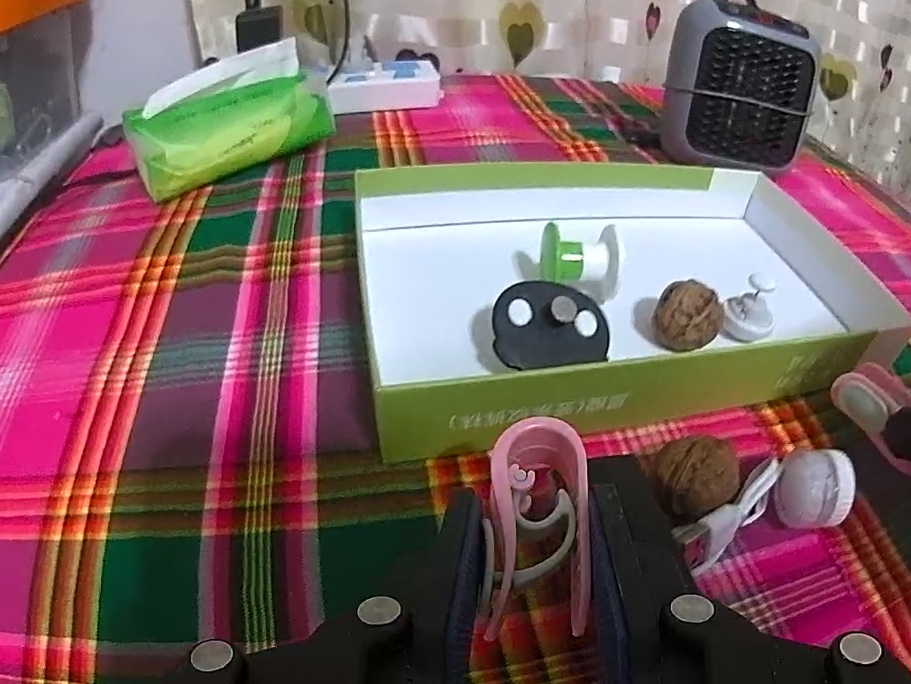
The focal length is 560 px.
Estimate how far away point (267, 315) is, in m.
0.221
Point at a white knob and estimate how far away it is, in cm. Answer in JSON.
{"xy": [749, 315], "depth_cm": 23.4}
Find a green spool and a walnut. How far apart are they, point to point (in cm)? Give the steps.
Green spool: at (578, 254), depth ≈ 23.3 cm
Walnut: at (688, 312), depth ≈ 21.6 cm
Gap in the image plane ≈ 5.0 cm
Depth gap = 23.3 - 21.6 = 1.7 cm
Total distance = √(gap in the image plane² + depth gap²) = √(5.0² + 1.7²) = 5.3 cm
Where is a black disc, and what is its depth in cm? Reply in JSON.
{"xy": [547, 324], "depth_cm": 20.4}
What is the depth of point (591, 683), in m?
0.131
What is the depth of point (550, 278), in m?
0.230
